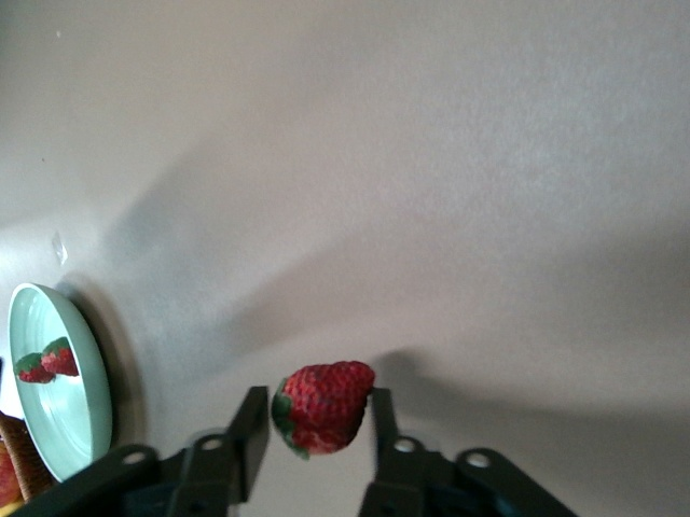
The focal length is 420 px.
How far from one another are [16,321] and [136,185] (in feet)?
0.779

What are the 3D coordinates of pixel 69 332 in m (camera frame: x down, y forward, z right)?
(0.055, 0.313, -0.210)

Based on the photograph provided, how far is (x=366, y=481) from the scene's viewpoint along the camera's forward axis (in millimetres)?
197

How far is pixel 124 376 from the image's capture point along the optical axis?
337mm

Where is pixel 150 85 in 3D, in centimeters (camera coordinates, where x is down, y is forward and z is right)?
(-10.9, 25.9, -12.4)

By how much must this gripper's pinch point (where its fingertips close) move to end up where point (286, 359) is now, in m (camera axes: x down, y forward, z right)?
(-0.008, 0.055, -0.022)

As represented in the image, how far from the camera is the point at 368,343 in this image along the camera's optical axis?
0.186 meters

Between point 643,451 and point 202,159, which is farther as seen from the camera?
point 202,159

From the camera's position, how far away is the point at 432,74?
0.153 metres

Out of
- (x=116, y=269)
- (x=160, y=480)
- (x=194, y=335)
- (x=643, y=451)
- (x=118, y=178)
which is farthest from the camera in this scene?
(x=116, y=269)

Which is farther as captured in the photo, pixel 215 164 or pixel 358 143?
pixel 215 164

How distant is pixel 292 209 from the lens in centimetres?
20.2

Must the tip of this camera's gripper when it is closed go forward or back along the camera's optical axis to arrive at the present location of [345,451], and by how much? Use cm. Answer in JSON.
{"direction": "forward", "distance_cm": 3.9}

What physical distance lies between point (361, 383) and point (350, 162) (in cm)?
9.1

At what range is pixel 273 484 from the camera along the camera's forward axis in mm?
239

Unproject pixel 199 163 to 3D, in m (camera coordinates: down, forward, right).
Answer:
(-0.056, 0.240, -0.085)

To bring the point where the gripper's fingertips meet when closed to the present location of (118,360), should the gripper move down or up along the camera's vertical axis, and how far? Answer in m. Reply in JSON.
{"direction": "down", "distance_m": 0.022}

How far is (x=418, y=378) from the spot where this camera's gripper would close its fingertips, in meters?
0.043

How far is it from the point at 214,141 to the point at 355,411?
165 mm

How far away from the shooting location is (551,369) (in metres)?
0.142

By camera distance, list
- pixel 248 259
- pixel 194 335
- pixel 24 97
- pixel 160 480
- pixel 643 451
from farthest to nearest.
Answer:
pixel 24 97 → pixel 194 335 → pixel 248 259 → pixel 643 451 → pixel 160 480

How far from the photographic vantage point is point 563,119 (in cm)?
13.0

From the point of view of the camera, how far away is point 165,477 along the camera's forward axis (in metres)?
0.109

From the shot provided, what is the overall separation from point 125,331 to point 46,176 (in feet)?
0.573

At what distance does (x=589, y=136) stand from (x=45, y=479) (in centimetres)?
55.5

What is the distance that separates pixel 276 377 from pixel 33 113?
348 millimetres
